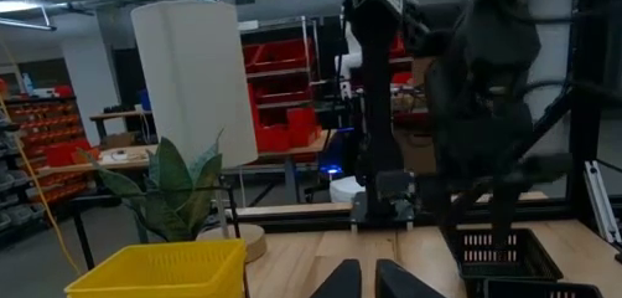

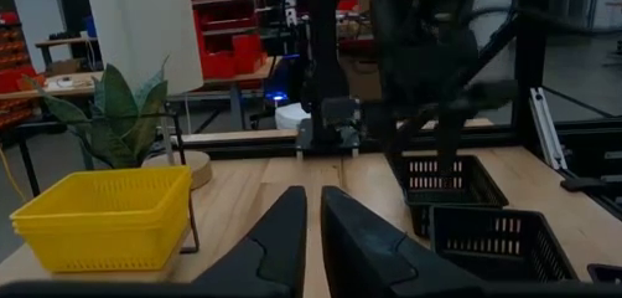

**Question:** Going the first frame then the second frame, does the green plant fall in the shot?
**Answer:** no

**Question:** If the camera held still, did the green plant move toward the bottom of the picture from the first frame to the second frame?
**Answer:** no

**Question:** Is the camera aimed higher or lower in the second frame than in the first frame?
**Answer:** lower

